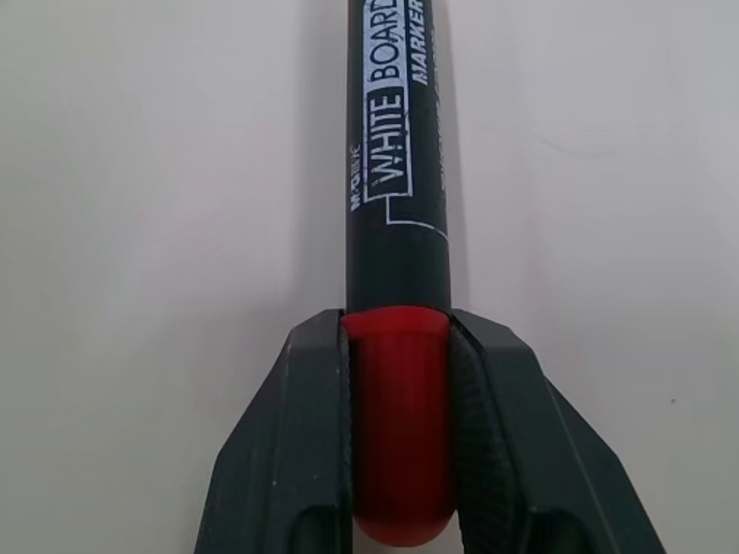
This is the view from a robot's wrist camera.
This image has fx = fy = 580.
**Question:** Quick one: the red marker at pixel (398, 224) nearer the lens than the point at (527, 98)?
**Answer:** Yes

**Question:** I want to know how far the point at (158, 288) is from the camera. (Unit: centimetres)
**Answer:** 10.3cm or so.

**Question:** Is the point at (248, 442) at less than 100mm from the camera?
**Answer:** Yes

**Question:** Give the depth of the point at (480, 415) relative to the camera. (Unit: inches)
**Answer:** It's about 2.8in away.

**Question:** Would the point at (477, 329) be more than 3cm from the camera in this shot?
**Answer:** Yes

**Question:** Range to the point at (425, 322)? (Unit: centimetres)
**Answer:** 8.6cm.

